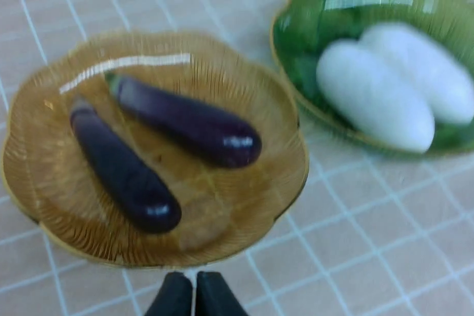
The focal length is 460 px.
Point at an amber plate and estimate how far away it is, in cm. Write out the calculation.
Pixel: (39, 154)
Edges: (3, 148), (306, 151)
Size in the image = √((306 - 3)² + (151 - 148)²) = 303 px
Actual size ≈ 24.4 cm
Distance = focal length × actual size / size in the image = 460 × 24.4 / 303 = 37.0 cm
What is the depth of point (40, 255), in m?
0.347
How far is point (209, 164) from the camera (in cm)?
40.4
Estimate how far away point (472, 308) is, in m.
0.353
